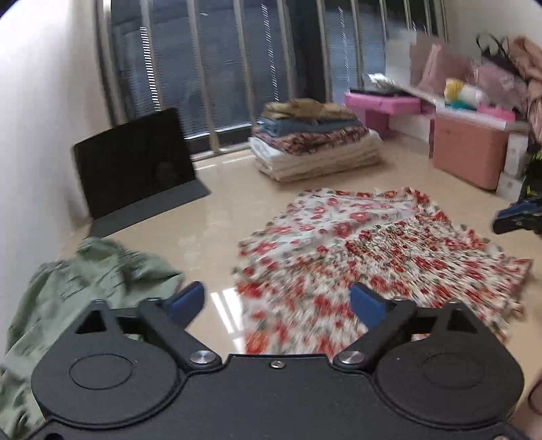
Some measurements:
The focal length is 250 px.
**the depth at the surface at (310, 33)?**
approx. 64 centimetres

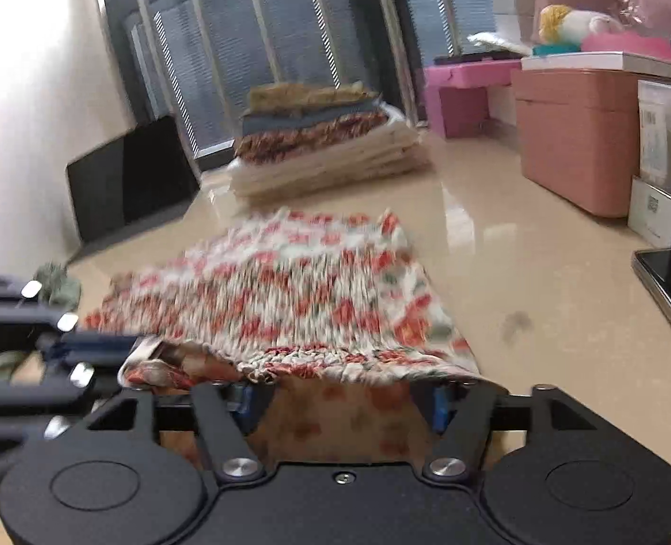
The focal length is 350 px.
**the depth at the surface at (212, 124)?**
approx. 76 centimetres

